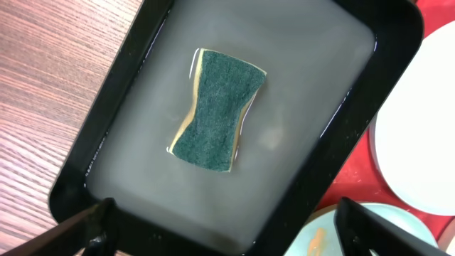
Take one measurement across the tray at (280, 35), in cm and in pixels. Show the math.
Physical size ≈ 18.9 cm
Opposite edges: (117, 55), (342, 164)
Apparent size = √((342 - 117)² + (164 - 55)²) = 250 px
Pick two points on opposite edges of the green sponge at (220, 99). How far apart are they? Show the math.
Physical size ≈ 8.7 cm
Opposite edges: (198, 166), (234, 58)
Apparent size = √((234 - 198)² + (166 - 58)²) = 114 px
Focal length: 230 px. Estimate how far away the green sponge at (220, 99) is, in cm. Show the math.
Depth = focal length × physical size / apparent size = 230 × 8.7 / 114 = 17.6 cm
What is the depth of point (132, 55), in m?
0.170
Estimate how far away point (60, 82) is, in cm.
19.0
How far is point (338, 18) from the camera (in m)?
0.199
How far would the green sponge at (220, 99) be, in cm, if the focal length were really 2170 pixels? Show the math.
Depth = focal length × physical size / apparent size = 2170 × 8.7 / 114 = 165.6 cm
